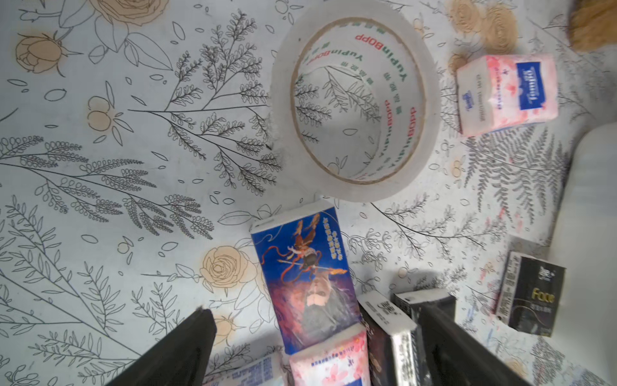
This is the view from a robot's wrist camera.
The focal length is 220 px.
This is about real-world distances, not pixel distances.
The distance from the point at (523, 373) to the point at (182, 110) is 38.7 cm.
Measured from the camera, the point at (182, 110) is 13.0 cm away.
The point at (136, 252) sits 12.8 cm from the camera.
Depth-wise, of the point at (519, 79) and the point at (465, 373), the nearer is the point at (465, 373).
From the look of it, the point at (278, 366) is 13.8 cm from the camera.
Between the point at (338, 108) and the point at (465, 373), the distance is 14.4 cm.
The z-distance from the camera to the point at (523, 373) is 22.8 cm.
The estimated depth of the point at (338, 108) from the camera is 15.7 cm.
